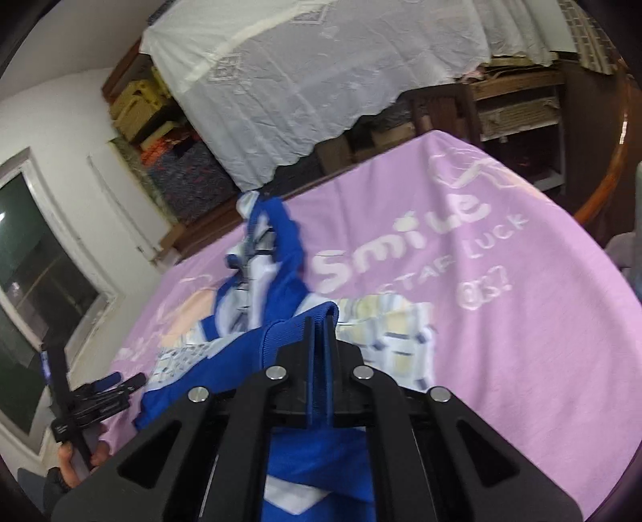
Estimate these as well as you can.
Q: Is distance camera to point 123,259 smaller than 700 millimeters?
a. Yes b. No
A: b. No
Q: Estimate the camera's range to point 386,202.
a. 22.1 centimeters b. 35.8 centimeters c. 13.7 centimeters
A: b. 35.8 centimeters
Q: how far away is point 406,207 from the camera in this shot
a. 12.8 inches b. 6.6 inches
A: a. 12.8 inches
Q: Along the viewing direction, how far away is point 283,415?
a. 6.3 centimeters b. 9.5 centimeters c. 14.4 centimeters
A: a. 6.3 centimeters
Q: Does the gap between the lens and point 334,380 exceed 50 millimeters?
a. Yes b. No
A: a. Yes
